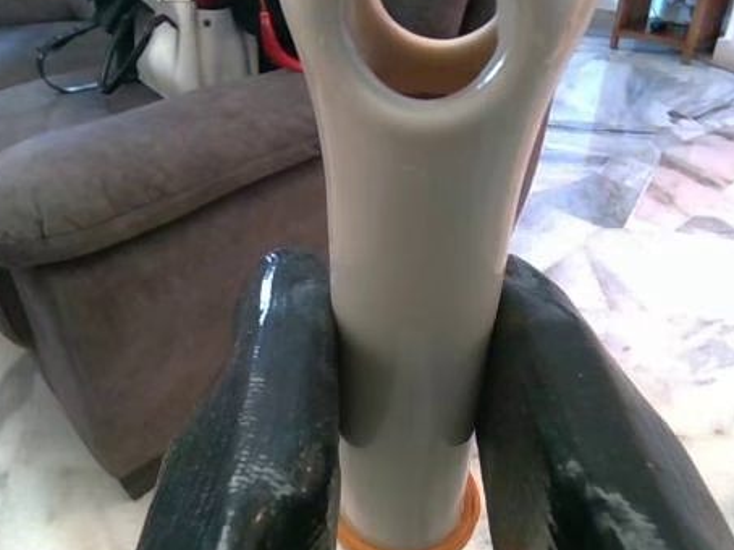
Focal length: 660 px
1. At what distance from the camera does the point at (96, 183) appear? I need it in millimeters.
676
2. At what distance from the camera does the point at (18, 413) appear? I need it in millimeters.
1114
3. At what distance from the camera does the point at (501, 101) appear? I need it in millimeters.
62
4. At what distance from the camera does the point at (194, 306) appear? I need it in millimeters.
818
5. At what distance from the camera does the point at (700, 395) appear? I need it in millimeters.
1108
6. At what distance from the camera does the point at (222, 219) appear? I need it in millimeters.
795
